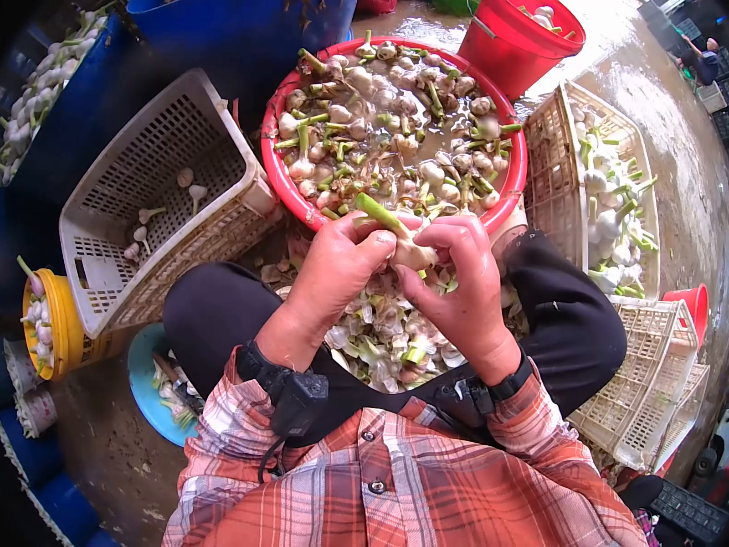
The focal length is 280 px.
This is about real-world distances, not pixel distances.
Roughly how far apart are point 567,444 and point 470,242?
0.266 m

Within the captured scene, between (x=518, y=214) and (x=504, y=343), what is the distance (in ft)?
1.544

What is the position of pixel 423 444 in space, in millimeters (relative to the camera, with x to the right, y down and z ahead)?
(57, 169, 237)

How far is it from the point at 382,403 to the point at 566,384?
0.267 meters

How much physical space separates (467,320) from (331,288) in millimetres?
121

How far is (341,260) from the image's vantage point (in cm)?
22.7

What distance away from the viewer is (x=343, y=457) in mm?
238

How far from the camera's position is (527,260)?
49.9 cm

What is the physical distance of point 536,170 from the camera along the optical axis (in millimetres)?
609

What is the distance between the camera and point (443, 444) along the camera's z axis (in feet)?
0.744

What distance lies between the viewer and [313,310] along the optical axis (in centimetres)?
22.5

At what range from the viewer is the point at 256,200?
1.617 feet

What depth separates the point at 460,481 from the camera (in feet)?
0.559

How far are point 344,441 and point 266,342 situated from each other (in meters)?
0.148

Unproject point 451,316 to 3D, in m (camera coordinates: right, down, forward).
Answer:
(0.078, 0.039, 0.240)

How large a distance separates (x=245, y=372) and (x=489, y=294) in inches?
8.89

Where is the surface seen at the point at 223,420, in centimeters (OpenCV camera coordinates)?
(-14.1, 14.5, 22.7)

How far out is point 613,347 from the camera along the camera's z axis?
0.256m
